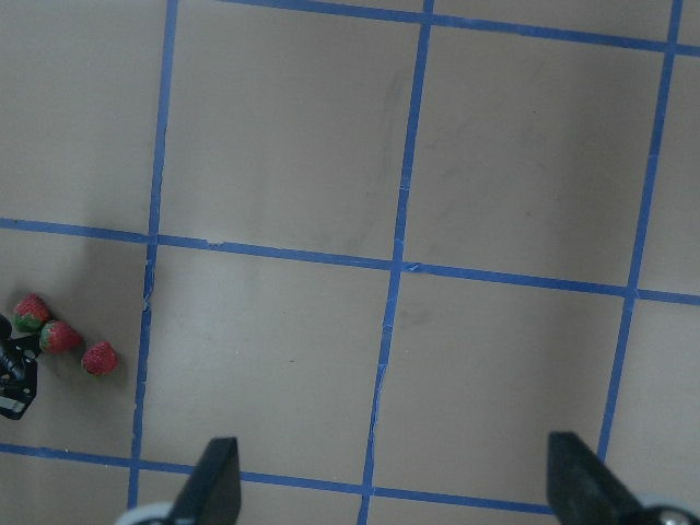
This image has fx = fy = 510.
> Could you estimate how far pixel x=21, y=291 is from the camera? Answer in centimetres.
51.0 cm
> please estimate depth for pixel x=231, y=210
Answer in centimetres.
50.1 cm
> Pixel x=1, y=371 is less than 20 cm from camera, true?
no
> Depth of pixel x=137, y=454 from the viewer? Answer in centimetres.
52.8 cm
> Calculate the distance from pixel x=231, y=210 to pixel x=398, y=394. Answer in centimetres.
25.1 cm
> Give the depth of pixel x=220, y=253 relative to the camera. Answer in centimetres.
50.6 cm
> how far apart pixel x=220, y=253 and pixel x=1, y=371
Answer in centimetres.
21.0 cm
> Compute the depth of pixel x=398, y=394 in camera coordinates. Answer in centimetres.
52.1 cm
